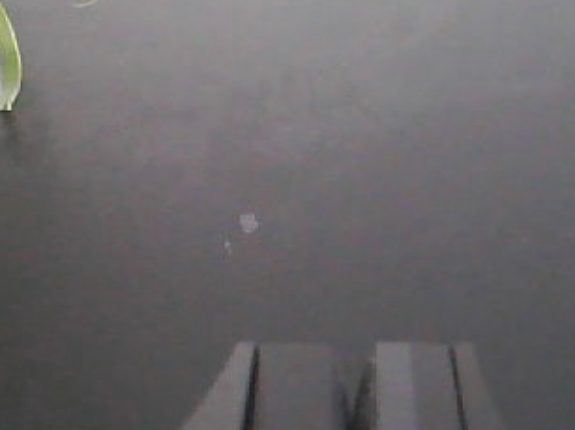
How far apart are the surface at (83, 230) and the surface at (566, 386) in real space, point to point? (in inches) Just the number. 8
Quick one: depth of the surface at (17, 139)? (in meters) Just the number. 0.48
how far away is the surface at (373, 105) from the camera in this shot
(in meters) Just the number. 0.47
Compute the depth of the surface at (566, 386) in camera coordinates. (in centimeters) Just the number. 29
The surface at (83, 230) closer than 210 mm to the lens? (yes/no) No
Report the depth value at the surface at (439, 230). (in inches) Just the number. 15
